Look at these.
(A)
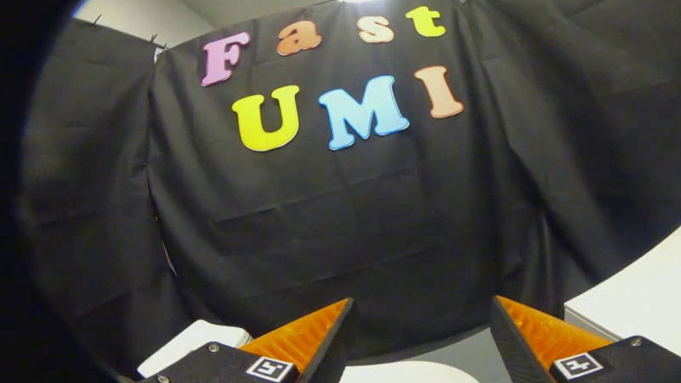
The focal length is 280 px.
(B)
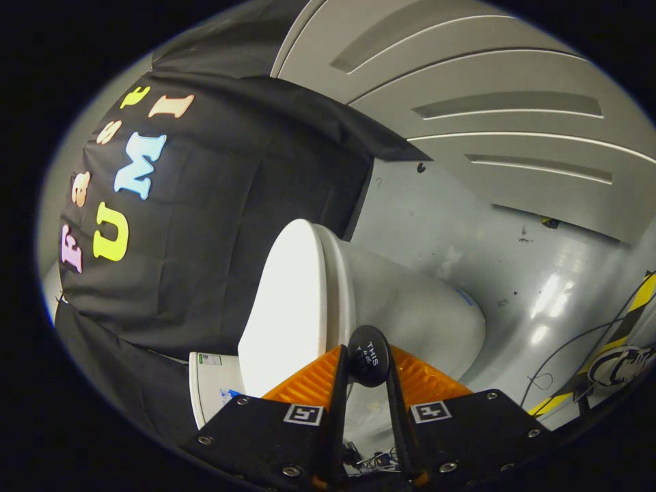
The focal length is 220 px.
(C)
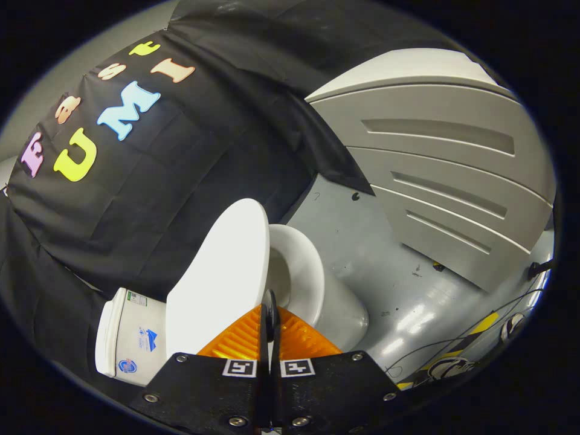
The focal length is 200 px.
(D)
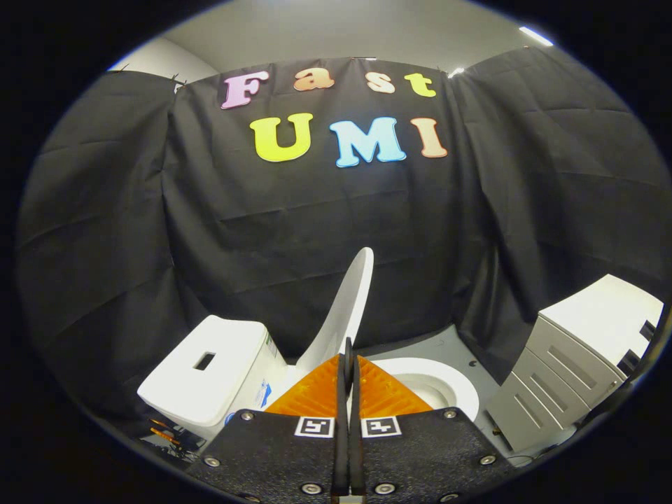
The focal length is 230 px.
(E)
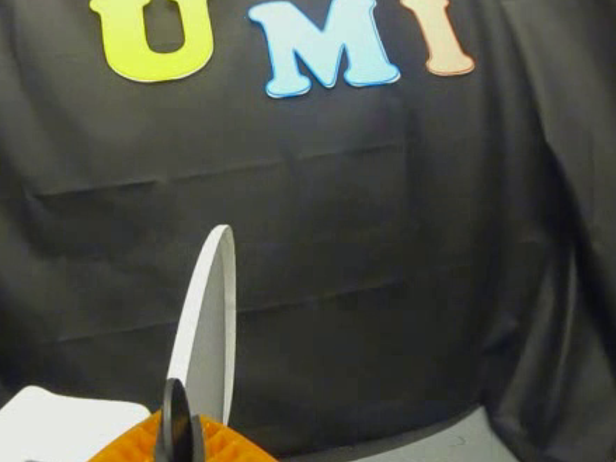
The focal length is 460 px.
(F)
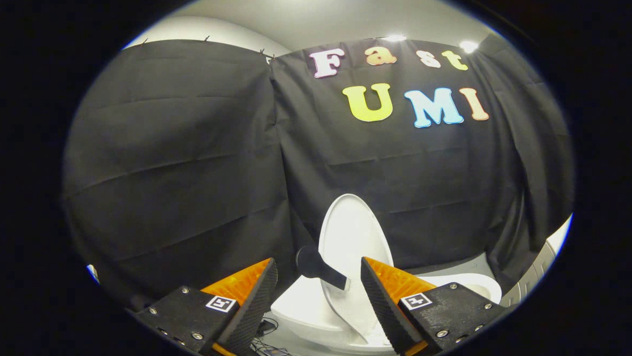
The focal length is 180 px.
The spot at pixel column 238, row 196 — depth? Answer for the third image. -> 1107 millimetres.
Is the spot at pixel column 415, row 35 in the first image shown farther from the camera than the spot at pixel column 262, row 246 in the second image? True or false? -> True.
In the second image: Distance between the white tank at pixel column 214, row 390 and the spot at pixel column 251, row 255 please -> 785 millimetres.
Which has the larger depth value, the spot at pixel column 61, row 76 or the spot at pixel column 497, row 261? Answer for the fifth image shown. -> The spot at pixel column 497, row 261.
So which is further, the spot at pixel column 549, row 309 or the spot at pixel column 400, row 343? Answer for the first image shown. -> The spot at pixel column 400, row 343.
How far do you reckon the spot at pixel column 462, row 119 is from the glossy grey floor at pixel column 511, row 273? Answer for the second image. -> 402 millimetres.
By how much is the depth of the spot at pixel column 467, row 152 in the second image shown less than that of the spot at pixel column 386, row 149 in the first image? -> 963 millimetres.
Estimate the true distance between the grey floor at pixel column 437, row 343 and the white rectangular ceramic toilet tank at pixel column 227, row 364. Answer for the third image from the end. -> 1167 millimetres.
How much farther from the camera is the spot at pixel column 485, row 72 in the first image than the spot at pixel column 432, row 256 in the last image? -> 157 millimetres.
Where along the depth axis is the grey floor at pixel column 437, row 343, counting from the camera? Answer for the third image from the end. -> 1138 millimetres.
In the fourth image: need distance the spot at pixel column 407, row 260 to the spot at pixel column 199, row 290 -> 1132 millimetres.
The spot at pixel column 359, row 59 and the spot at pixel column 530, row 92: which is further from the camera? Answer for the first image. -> The spot at pixel column 359, row 59.
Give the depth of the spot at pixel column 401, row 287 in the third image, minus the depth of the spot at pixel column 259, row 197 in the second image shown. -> -519 millimetres.
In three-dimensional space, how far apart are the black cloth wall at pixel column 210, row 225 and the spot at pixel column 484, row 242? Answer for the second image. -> 1095 millimetres.
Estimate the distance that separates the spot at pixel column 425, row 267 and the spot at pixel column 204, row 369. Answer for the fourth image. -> 1181 millimetres.
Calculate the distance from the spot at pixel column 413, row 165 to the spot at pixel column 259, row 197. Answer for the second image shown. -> 710 millimetres.
